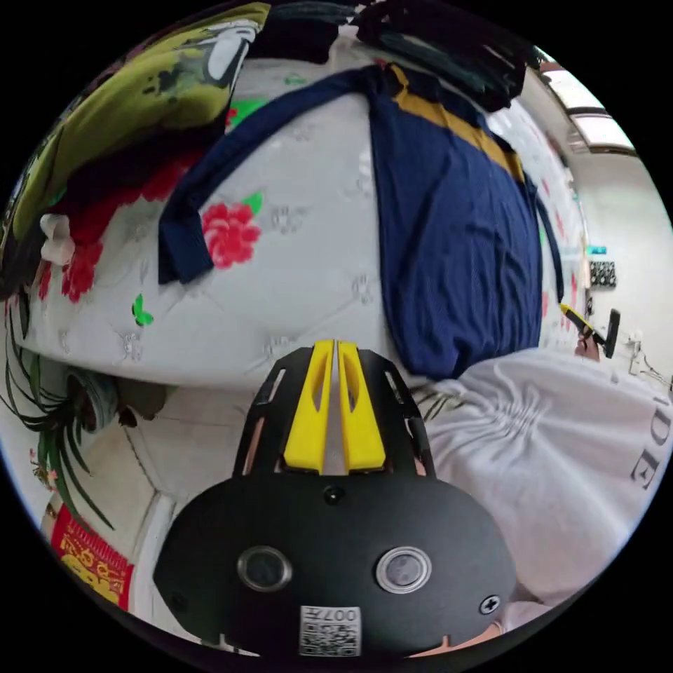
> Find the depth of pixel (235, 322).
The camera sees pixel (235, 322) at a depth of 17.3 centimetres.
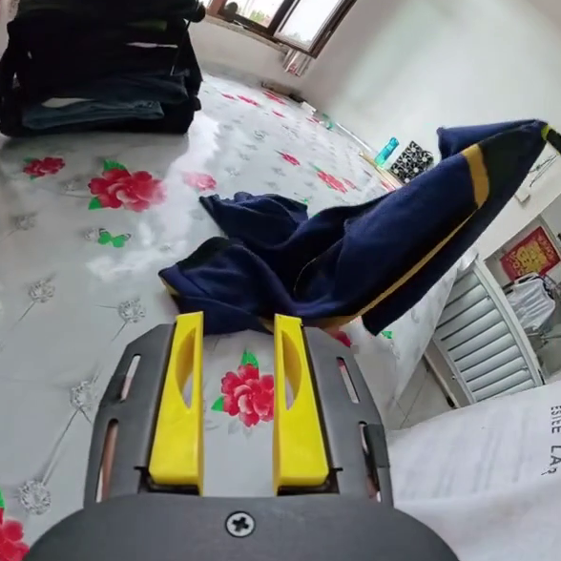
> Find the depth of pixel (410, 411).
The camera sees pixel (410, 411) at a depth of 164.6 centimetres.
